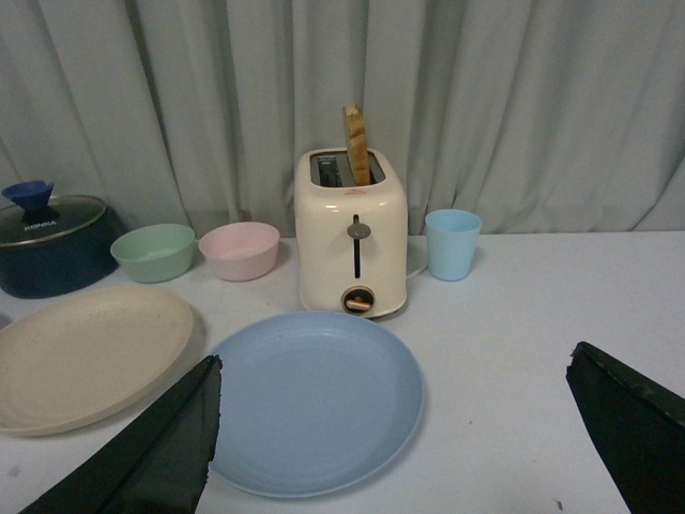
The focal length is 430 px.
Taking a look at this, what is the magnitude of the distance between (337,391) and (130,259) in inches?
15.86

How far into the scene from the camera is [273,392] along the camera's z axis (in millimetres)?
429

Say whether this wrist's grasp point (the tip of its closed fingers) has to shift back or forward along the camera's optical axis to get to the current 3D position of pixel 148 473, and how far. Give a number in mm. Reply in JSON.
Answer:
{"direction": "back", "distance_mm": 31}

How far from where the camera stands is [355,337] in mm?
482

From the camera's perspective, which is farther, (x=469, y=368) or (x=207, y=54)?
(x=207, y=54)

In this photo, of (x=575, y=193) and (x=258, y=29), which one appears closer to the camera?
(x=258, y=29)

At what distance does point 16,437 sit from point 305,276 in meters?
0.320

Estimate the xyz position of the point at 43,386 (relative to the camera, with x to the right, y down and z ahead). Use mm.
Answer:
(-313, 129, 441)

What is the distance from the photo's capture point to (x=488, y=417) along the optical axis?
40.4cm

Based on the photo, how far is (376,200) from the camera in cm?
46.2

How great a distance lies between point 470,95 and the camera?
0.582 m

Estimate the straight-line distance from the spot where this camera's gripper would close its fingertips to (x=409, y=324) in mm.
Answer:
438

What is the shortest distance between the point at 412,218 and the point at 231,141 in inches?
12.16

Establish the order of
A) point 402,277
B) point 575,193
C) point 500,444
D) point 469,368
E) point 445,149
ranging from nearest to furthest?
point 500,444 → point 469,368 → point 402,277 → point 445,149 → point 575,193

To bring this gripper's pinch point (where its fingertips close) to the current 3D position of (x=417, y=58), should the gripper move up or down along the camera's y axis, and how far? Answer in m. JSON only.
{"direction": "up", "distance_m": 0.286}

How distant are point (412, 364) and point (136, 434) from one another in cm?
37.7

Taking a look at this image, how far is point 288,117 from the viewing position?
60.9cm

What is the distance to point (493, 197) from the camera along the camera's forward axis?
0.678 m

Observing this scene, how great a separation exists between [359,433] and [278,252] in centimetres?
37.1

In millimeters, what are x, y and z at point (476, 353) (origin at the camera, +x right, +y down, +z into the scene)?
(151, 104, 480)

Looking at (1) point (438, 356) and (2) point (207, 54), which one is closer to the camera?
(1) point (438, 356)

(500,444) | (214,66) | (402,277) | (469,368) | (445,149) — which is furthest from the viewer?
(445,149)

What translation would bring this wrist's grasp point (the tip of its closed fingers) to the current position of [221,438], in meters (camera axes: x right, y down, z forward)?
(-0.117, 0.135, 0.279)

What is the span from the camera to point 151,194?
0.673 m

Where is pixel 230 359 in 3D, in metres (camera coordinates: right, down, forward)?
(-0.120, 0.103, 0.453)

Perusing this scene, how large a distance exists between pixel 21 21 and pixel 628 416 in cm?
73.0

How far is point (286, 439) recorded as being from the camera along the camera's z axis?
14.97 inches
